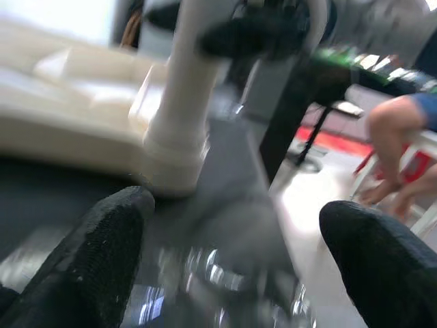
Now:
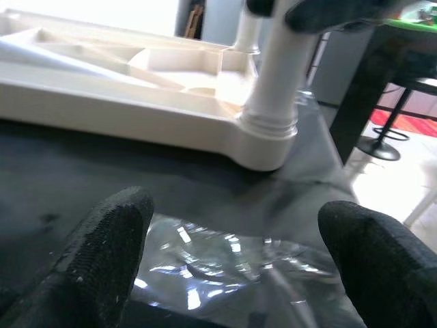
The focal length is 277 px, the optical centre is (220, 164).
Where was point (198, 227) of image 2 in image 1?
hidden
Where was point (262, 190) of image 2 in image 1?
[188, 207]
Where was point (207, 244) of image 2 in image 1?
hidden
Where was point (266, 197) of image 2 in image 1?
[192, 214]
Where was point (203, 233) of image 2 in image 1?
hidden
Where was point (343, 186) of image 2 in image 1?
[263, 202]
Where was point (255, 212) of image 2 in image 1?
[179, 229]
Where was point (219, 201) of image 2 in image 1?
hidden
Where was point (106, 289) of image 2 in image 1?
on the gripper
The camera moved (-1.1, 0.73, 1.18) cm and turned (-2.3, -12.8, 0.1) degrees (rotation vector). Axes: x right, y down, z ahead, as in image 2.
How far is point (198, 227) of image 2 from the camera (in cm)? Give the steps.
In image 1: hidden, so can't triangulate
Estimated depth ≈ 22.5 cm
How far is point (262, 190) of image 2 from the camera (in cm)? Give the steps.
In image 1: (188, 207)
Lens distortion: small
Without the rotation = (188, 207) rotated by (2.3, 12.8, -0.1) degrees = (250, 196)
Parallax in x = 250 - 262 = -12 px
Pixels from centre = 250 - 220 = 30 px
Depth = (focal length · move right - pixels from centre · move ahead) / parallax = (277 · (-1.1) - 30 · 1.18) / (-12) = (-304.7 - 35.4) / (-12) = -340.1 / (-12) = 28.3 cm
